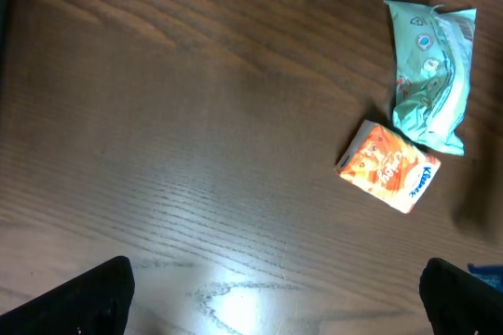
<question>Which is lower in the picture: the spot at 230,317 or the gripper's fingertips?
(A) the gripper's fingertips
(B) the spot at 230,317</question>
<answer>(B) the spot at 230,317</answer>
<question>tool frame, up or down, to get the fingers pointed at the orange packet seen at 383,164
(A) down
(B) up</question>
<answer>(A) down</answer>
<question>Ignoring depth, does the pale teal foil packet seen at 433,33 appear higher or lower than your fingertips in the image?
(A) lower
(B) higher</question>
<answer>(B) higher</answer>
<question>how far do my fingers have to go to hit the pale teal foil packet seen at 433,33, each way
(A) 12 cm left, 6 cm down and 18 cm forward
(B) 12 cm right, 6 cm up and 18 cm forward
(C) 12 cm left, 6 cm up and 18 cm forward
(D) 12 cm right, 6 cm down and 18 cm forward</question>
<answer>(B) 12 cm right, 6 cm up and 18 cm forward</answer>
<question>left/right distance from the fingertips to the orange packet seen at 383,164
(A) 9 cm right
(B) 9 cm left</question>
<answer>(A) 9 cm right</answer>
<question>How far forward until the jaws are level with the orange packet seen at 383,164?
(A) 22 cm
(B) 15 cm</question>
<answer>(B) 15 cm</answer>
